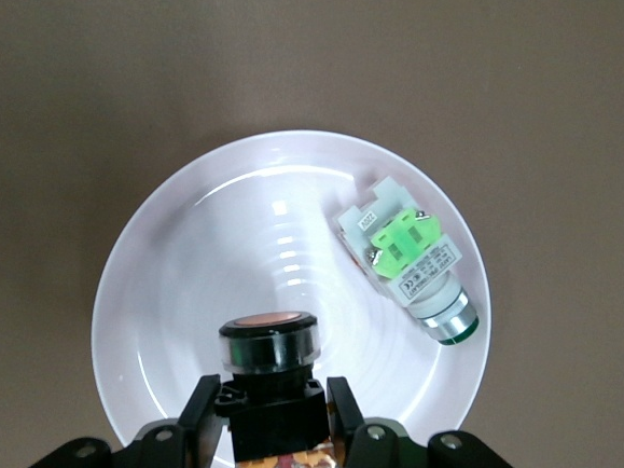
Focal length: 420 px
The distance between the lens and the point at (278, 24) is 19.4 centimeters.
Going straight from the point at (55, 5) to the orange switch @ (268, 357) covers 17.0 centimeters.
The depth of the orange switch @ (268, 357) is 13.4 centimeters.
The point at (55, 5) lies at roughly 17.4 centimeters from the camera.
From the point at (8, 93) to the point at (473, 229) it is 22.6 centimeters.
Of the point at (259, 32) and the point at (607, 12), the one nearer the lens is the point at (259, 32).
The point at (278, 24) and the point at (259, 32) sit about 1.0 centimeters from each other.
